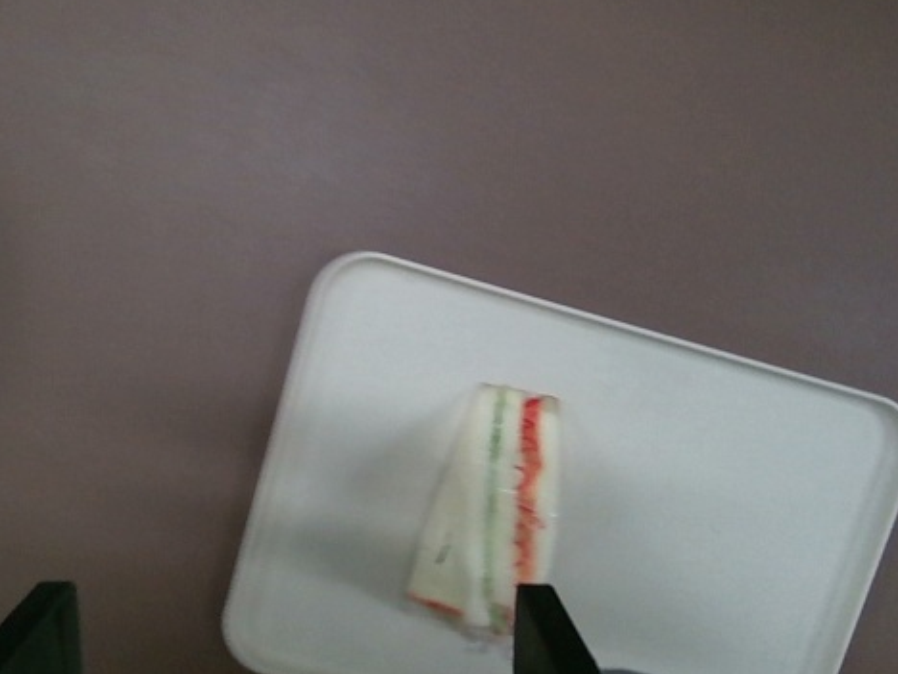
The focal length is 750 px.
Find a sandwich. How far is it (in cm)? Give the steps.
Position in the image: (494, 509)
Opposite edges: (460, 626), (536, 396)
Size in the image = sqrt((536 - 460)^2 + (626 - 396)^2) = 242 px
Real size ≈ 14.9 cm
Depth = focal length * real size / size in the image = 750 * 14.9 / 242 = 46.2 cm
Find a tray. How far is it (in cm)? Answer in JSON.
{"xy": [718, 459], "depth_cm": 45.1}
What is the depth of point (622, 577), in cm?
45.8
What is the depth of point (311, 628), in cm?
45.8
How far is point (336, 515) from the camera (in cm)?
45.1
